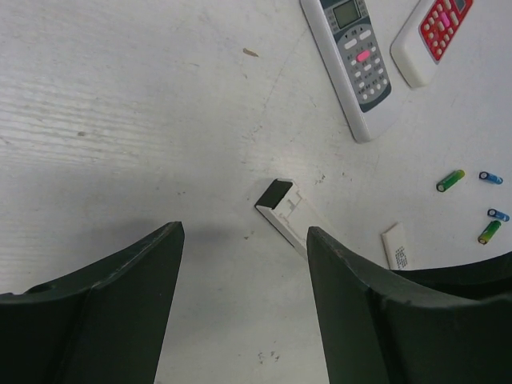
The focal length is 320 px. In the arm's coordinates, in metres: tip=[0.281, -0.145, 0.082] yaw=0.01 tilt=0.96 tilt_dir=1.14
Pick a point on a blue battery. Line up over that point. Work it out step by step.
Blue battery: pixel (494, 214)
Where the gripper would land: (192, 216)
Gap right in the image ≈ 0.410 m
Gap up in the image ≈ -0.017 m
Image right, in the arm's axes = (cos(yaw), sin(yaw)) = (cos(0.01), sin(0.01)) = (1.000, 0.010)
Image up, in the arm's axes = (-sin(yaw), cos(yaw)) = (-0.010, 1.000)
Move = gap right * image right + gap up * image up = 0.410 * (1.000, 0.010) + (-0.017) * (-0.010, 1.000) = (0.410, -0.013) m
New position = tip + move = (0.281, -0.145) + (0.410, -0.013) = (0.691, -0.158) m
Distance to move = sqrt(0.410^2 + (-0.013)^2) = 0.410 m
Already lined up (within 0.02 m)? 0.410 >= 0.02, so no
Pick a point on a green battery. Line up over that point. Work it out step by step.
Green battery: pixel (449, 182)
Where the gripper would land: (192, 216)
Gap right in the image ≈ 0.293 m
Gap up in the image ≈ 0.025 m
Image right, in the arm's axes = (cos(yaw), sin(yaw)) = (cos(0.01), sin(0.01)) = (1.000, 0.010)
Image up, in the arm's axes = (-sin(yaw), cos(yaw)) = (-0.010, 1.000)
Move = gap right * image right + gap up * image up = 0.293 * (1.000, 0.010) + 0.025 * (-0.010, 1.000) = (0.293, 0.028) m
New position = tip + move = (0.281, -0.145) + (0.293, 0.028) = (0.574, -0.117) m
Distance to move = sqrt(0.293^2 + 0.028^2) = 0.294 m
Already lined up (within 0.02 m)? 0.294 >= 0.02, so no
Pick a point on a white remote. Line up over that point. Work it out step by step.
White remote: pixel (340, 23)
Where the gripper would land: (192, 216)
Gap right in the image ≈ 0.107 m
Gap up in the image ≈ 0.144 m
Image right, in the arm's axes = (cos(yaw), sin(yaw)) = (cos(0.01), sin(0.01)) = (1.000, 0.010)
Image up, in the arm's axes = (-sin(yaw), cos(yaw)) = (-0.010, 1.000)
Move = gap right * image right + gap up * image up = 0.107 * (1.000, 0.010) + 0.144 * (-0.010, 1.000) = (0.106, 0.145) m
New position = tip + move = (0.281, -0.145) + (0.106, 0.145) = (0.387, 0.000) m
Distance to move = sqrt(0.106^2 + 0.145^2) = 0.180 m
Already lined up (within 0.02 m)? 0.180 >= 0.02, so no
